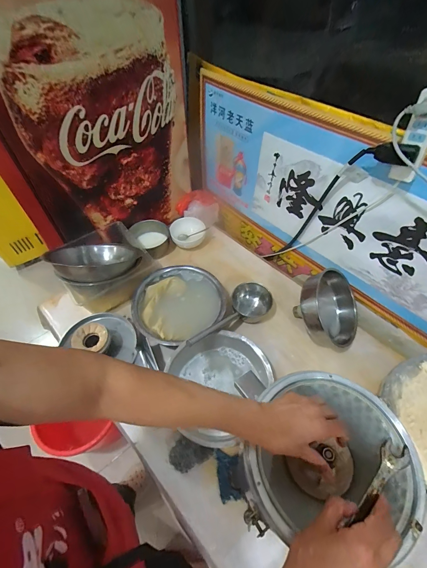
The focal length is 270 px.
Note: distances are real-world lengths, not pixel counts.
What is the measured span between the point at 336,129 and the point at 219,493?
1.01 meters

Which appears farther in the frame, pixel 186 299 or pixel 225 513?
pixel 186 299

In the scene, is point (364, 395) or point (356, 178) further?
point (356, 178)

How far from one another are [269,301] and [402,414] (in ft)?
1.55

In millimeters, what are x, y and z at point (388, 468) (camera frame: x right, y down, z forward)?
(218, 230, 339)

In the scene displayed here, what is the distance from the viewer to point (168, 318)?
0.94m

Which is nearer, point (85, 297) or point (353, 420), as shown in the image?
point (353, 420)

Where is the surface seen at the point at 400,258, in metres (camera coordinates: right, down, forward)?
(0.543, -0.073, 0.793)

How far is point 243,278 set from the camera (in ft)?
3.69

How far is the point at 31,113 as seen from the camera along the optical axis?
2.396 ft

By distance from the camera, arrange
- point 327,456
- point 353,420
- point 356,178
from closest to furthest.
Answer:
point 327,456
point 353,420
point 356,178

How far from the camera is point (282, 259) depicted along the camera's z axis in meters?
1.16

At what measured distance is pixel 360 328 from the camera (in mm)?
1028

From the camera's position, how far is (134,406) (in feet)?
1.10

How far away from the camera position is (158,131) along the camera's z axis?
101.6cm

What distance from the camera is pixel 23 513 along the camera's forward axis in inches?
9.35

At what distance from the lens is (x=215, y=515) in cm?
67.4

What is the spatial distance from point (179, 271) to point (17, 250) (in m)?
1.29

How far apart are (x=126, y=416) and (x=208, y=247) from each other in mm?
945

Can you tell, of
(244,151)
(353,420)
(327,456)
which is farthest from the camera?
(244,151)

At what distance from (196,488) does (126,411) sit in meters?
0.54

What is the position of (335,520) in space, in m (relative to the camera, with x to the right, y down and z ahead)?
(0.139, 0.272, 0.312)

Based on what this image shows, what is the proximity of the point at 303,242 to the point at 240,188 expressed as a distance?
353 millimetres
